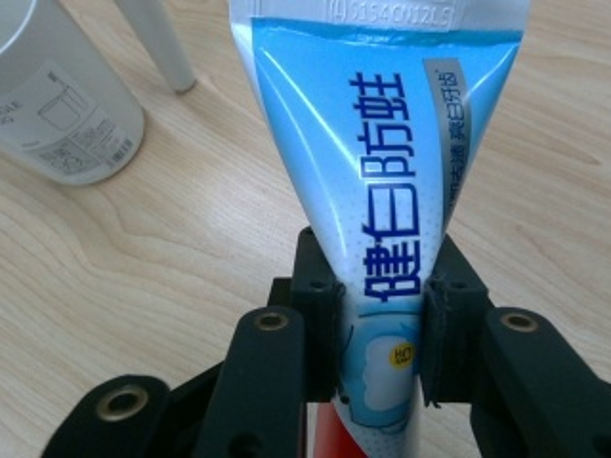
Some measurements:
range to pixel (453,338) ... 7.4 centimetres.
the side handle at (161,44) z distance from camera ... 23.1 centimetres.
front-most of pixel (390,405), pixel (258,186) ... Pixel (390,405).
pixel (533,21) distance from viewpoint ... 25.5 centimetres.
